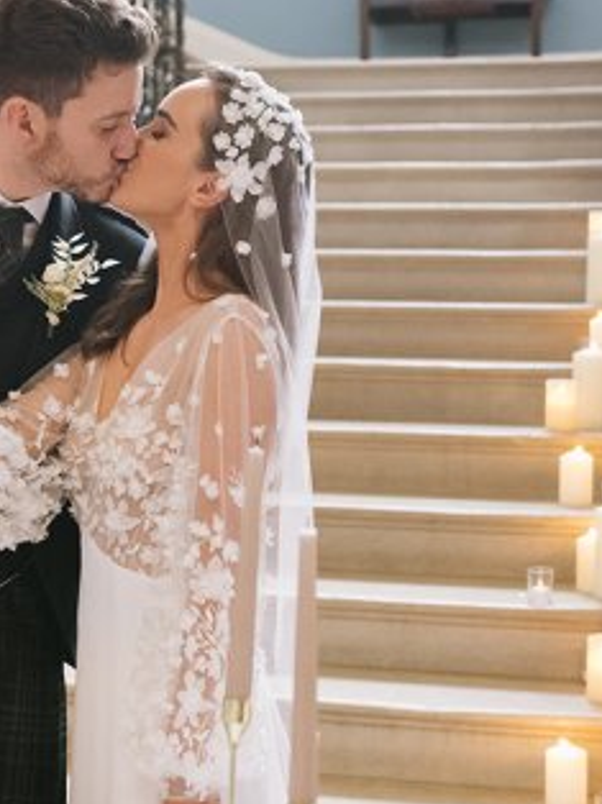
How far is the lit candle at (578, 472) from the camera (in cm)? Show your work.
Opposite edges: (578, 444), (578, 507)
Actual size ≈ 16.5 cm
Size in the image = 507 - 444 = 63 px
Focal length ≈ 1600 px
Depth = focal length × actual size / size in the image = 1600 × 16.5 / 63 = 419.0 cm
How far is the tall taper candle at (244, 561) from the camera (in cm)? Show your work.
Opposite edges: (254, 448), (238, 703)
Actual size ≈ 18.4 cm
Size in the image = √((254 - 238)² + (703 - 448)²) = 256 px
Depth = focal length × actual size / size in the image = 1600 × 18.4 / 256 = 115.0 cm
